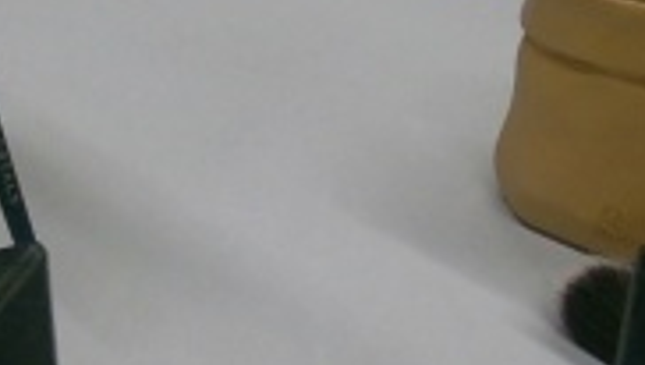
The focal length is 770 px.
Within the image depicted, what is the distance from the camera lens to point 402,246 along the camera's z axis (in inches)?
9.63

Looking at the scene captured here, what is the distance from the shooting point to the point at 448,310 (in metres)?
0.22

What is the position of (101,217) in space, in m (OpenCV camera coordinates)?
(-0.074, 0.012, 0.253)

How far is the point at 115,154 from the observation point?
28.7 cm

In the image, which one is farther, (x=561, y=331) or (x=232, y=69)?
(x=232, y=69)

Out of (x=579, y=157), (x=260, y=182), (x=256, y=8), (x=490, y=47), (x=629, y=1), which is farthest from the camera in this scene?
(x=256, y=8)

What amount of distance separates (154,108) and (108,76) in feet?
0.13

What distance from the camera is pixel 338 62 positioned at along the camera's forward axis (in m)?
0.36

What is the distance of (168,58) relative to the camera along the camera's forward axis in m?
0.36

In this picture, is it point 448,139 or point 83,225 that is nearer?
point 83,225

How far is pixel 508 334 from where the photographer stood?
212 mm

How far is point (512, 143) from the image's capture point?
0.25 meters

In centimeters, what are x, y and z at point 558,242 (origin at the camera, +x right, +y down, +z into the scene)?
(7.4, 2.0, 24.8)

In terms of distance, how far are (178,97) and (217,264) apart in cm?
11.4

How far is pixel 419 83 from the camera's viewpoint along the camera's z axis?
34.7 cm

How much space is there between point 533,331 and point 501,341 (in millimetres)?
11

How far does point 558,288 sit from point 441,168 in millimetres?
72

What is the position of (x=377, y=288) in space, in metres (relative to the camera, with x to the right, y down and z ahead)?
(0.016, 0.032, 0.226)

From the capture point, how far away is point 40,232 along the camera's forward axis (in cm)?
24.5

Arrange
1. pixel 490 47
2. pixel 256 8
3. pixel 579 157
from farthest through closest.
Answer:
pixel 256 8 → pixel 490 47 → pixel 579 157

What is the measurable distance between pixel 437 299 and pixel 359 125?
106 millimetres

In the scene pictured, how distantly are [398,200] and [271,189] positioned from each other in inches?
1.74

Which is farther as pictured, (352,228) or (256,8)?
(256,8)
